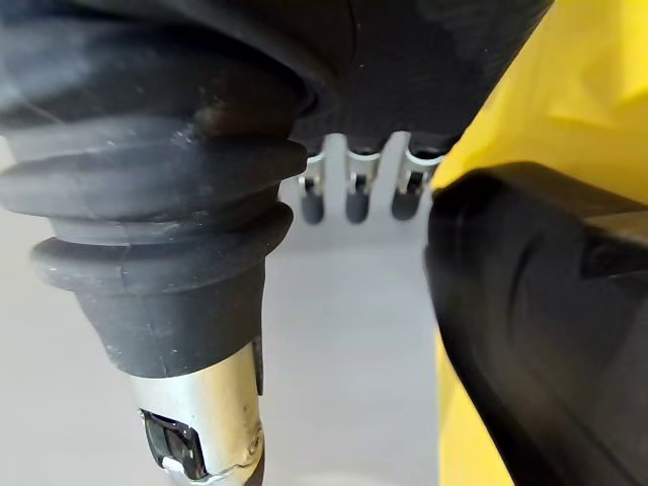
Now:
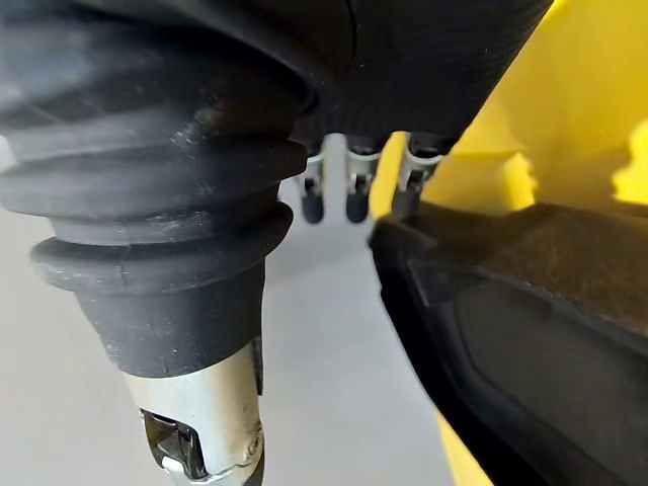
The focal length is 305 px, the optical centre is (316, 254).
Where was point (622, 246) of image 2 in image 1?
out of view
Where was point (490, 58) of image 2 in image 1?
on the gripper
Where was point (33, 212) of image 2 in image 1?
on the gripper
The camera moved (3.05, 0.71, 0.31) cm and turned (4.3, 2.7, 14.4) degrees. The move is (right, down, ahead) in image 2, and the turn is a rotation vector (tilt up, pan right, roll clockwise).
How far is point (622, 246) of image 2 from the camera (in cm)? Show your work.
Match in image 1: out of view, so can't triangulate
Estimated depth ≈ 11.6 cm
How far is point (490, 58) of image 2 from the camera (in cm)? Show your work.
Match in image 1: it moves with the camera, so can't triangulate
Estimated depth ≈ 6.7 cm
